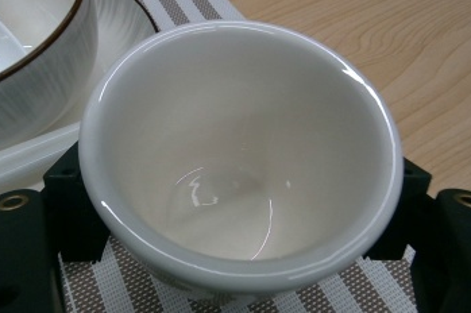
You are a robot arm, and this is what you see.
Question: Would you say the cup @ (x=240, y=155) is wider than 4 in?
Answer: no

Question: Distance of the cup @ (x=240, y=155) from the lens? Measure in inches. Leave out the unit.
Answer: 5

